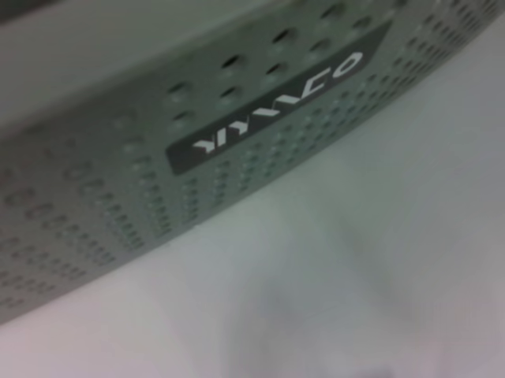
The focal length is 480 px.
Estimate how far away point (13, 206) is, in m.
0.083
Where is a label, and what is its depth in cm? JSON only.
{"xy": [211, 141], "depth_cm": 10.6}
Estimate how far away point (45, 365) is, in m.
0.183
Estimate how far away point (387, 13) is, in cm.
9.9
